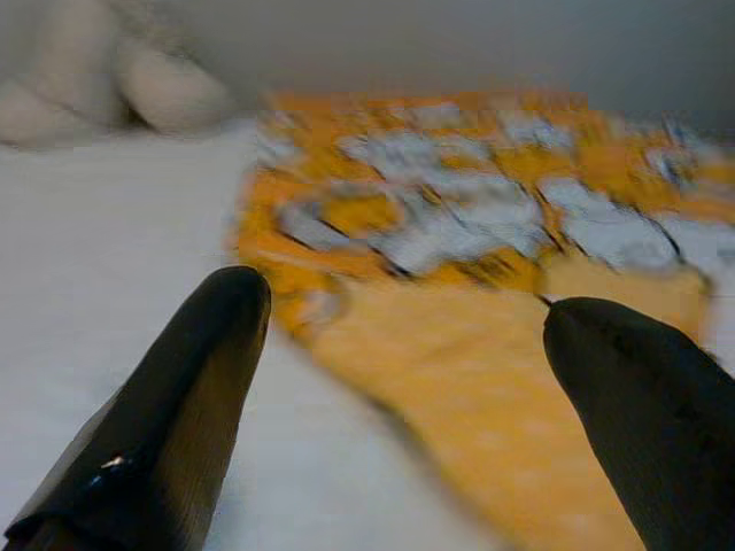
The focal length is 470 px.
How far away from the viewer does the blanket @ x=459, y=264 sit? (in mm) approx. 440 millimetres
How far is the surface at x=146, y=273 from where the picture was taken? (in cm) approx. 45.2 centimetres
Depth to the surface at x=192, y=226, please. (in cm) approx. 54.1 centimetres
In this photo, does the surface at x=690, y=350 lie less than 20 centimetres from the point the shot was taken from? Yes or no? yes
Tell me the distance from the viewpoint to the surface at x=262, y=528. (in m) approx. 0.231 metres
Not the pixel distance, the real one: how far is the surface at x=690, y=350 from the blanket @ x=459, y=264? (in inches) approx. 14.6 inches
